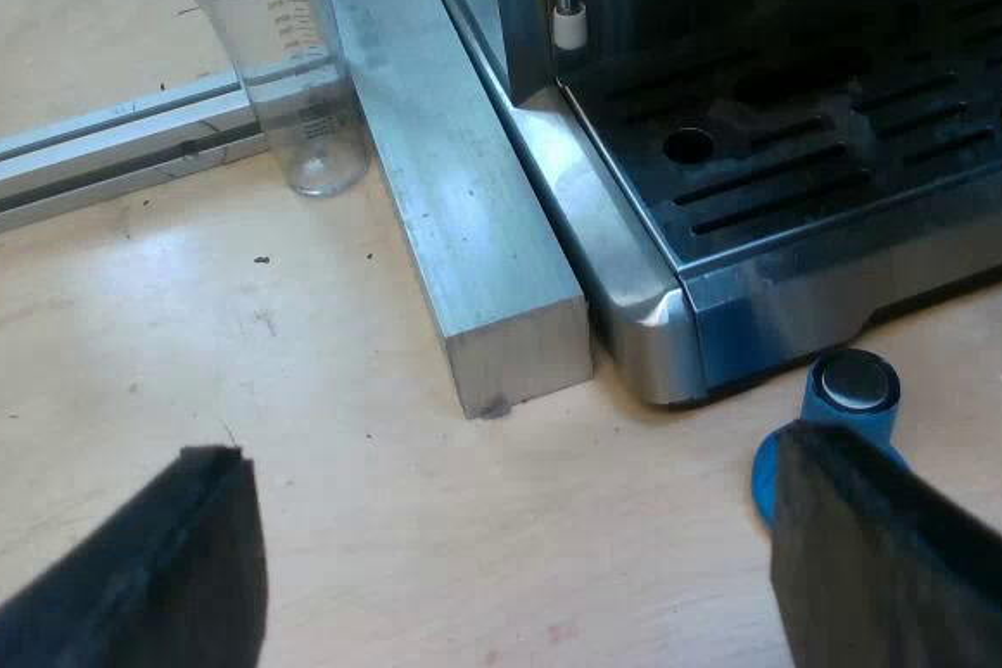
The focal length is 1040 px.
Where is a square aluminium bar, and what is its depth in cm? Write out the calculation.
Position in the image: (441, 185)
Edge pixels: (370, 132), (485, 93)
Span in the image = sqrt((485 - 370)^2 + (132 - 93)^2) = 121 px
True span ≈ 5.0 cm
Distance = focal length * true span / span in the image = 1040 * 5.0 / 121 = 43.0 cm
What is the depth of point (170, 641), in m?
0.086
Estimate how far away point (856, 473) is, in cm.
9.6
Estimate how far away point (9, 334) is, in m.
0.453
